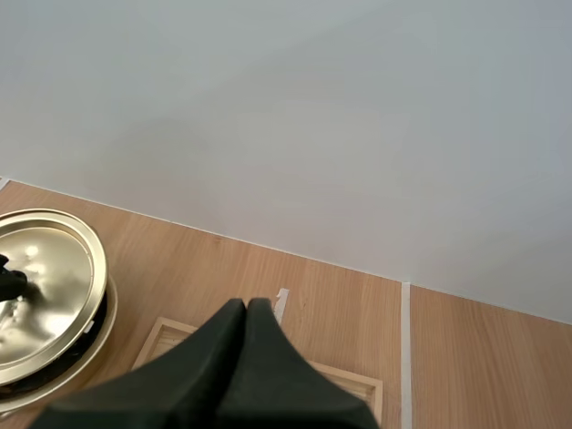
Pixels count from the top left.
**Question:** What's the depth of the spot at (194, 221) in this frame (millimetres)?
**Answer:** 507 millimetres

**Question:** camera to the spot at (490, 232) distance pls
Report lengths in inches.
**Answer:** 15.6 inches

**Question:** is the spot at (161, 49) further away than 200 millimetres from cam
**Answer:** yes

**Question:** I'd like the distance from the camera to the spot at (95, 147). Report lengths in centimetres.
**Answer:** 43.7 centimetres

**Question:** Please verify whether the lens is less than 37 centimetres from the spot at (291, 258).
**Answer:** no

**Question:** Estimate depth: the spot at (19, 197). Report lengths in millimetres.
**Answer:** 515 millimetres

